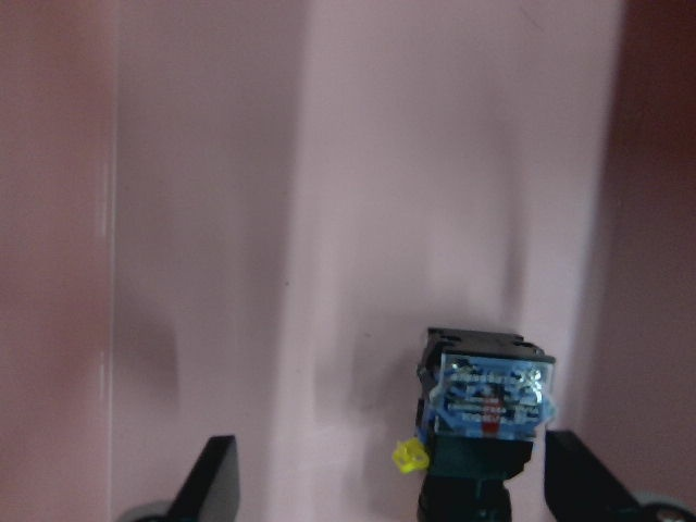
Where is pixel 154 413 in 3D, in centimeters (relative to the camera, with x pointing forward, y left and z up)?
(17.5, 6.7, -5.2)

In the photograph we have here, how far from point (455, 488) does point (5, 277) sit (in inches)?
5.27

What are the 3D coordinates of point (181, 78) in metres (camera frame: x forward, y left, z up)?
(0.157, 0.052, 0.057)

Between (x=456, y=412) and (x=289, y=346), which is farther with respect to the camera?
(x=289, y=346)

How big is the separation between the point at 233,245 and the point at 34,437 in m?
0.078

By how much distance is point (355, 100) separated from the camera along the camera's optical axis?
0.159 meters

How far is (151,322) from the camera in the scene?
169 mm

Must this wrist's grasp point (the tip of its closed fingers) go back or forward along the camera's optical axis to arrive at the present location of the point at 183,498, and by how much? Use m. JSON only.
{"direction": "back", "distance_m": 0.048}

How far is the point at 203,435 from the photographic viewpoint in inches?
6.94

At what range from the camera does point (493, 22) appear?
0.507ft

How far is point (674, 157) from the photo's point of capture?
0.527ft

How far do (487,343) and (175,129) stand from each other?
4.64 inches

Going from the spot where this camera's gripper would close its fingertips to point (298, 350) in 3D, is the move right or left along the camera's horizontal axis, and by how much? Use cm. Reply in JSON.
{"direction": "left", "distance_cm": 3.0}

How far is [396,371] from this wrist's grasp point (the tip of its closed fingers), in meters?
0.024

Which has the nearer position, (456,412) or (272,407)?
(456,412)

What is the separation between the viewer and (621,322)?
0.169 m

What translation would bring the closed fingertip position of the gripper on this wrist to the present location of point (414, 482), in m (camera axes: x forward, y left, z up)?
(0.019, -0.011, -0.020)

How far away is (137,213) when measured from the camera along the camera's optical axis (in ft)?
0.536

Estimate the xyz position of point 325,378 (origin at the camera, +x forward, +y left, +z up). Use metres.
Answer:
(0.173, 0.008, -0.040)

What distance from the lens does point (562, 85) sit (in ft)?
0.516

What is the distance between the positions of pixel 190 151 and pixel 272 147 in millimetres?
26

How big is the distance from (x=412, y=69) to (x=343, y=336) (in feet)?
0.292

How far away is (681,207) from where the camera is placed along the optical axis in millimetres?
163

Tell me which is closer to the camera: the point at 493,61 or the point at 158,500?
the point at 493,61
